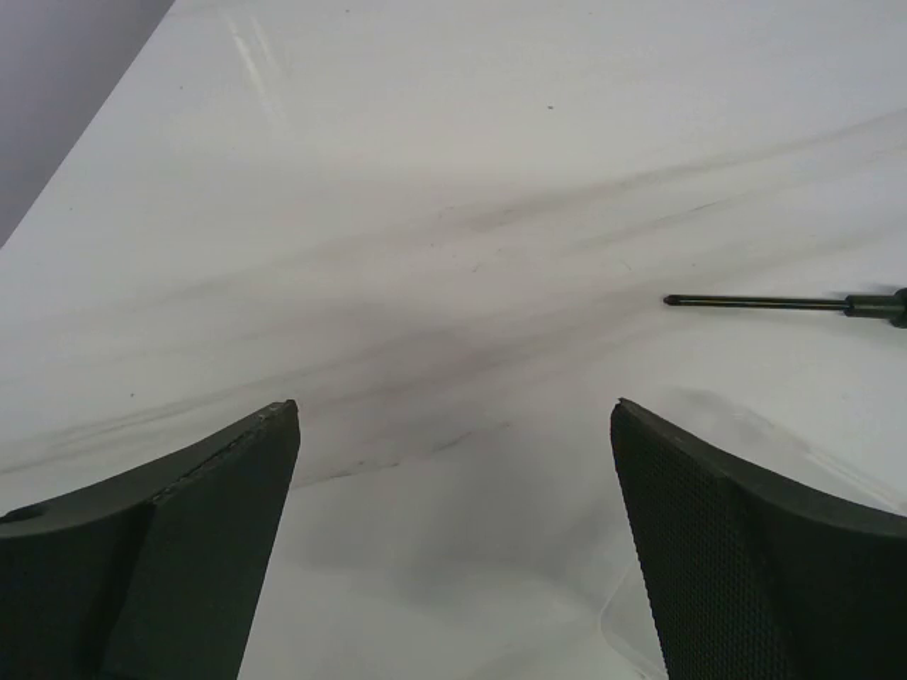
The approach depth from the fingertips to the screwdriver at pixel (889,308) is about 6 centimeters.
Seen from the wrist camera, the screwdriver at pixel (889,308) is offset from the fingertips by 17 centimeters right.
